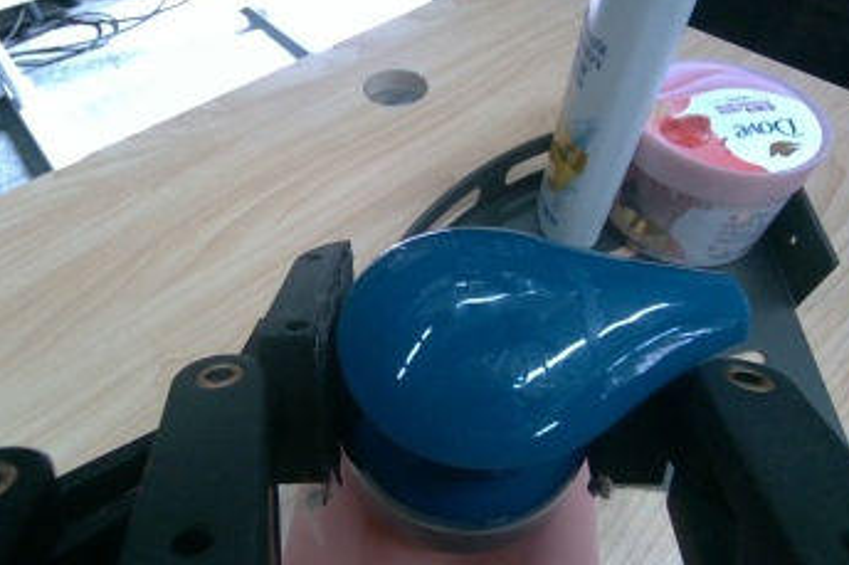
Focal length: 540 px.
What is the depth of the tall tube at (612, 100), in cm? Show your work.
True span ≈ 3.8 cm
Edges: (568, 82), (648, 115)
Span in pixels = √((648 - 568)² + (115 - 82)²) = 87 px
Distance = focal length × true span / span in pixels = 540 × 3.8 / 87 = 23.6 cm
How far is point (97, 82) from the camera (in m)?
1.496
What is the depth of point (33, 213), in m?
0.334
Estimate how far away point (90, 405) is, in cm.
25.3
